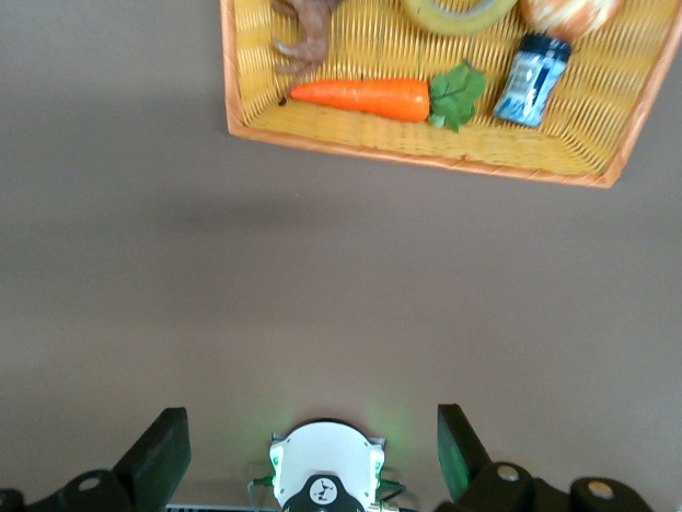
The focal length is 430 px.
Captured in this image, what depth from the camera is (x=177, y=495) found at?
75.4cm

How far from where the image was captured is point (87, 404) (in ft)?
2.15

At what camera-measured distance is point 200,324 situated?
0.57 meters

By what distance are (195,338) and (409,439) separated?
0.37 meters

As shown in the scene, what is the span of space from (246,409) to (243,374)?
0.07 meters

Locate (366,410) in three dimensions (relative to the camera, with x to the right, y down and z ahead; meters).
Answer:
(0.038, 0.236, 0.642)

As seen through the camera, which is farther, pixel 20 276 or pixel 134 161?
pixel 20 276

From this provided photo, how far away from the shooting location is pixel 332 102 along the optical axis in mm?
429

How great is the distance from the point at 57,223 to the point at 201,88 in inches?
9.96

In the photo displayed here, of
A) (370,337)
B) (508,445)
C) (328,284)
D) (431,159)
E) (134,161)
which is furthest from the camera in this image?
(508,445)

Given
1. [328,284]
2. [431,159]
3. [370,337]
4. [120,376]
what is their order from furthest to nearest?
[120,376] → [370,337] → [328,284] → [431,159]

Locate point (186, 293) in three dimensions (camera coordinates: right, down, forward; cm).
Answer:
(-20.1, 4.9, 55.3)

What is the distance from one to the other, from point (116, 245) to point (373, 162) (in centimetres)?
33.2

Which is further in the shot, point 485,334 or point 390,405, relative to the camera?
point 390,405

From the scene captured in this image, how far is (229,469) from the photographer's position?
718 mm

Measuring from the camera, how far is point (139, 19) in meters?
0.41

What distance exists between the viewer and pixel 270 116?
417 mm

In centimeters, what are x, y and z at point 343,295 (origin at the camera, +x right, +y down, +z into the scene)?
(0.3, 5.2, 54.8)

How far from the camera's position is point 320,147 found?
407 mm

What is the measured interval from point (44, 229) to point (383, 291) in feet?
1.40

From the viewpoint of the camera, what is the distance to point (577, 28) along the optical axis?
38.0 cm

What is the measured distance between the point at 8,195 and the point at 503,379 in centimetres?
68.4

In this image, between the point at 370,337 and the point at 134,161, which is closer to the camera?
the point at 134,161
